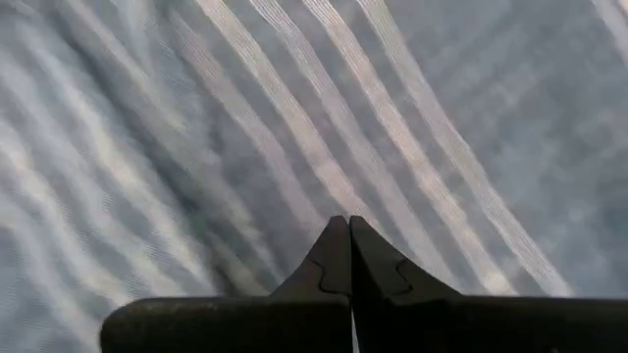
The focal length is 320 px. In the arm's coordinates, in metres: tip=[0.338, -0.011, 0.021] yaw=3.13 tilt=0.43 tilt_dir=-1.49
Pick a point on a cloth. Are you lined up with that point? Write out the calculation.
Cloth: at (217, 122)
Going straight down, the gripper lands at: (344, 227)
Error right in the image ≈ -0.048 m
Error up in the image ≈ 0.040 m
Image right, in the arm's axes = (cos(yaw), sin(yaw)) = (cos(3.13), sin(3.13)) = (-1.000, 0.012)
Image up, in the arm's axes = (-sin(yaw), cos(yaw)) = (-0.012, -1.000)
Move = error right * image right + error up * image up = -0.048 * (-1.000, 0.012) + 0.040 * (-0.012, -1.000) = (0.048, -0.041) m
New position = tip + move = (0.338, -0.011) + (0.048, -0.041) = (0.386, -0.052) m
Length of the move = sqrt(0.048^2 + (-0.041)^2) = 0.063 m
Lined up (within 0.02 m)? 0.063 >= 0.02, so no
